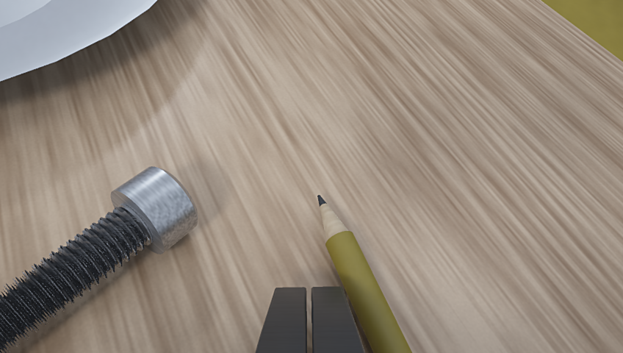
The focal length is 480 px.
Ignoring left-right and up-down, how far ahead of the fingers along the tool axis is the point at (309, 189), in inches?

Still 1.4in.

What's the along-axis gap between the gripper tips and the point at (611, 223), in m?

Something like 0.038m.

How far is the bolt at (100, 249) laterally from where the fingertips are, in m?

About 0.045m to the left.

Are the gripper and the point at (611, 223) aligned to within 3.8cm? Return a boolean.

false

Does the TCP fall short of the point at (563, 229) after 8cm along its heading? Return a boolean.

false

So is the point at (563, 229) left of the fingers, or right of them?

Hmm, right.

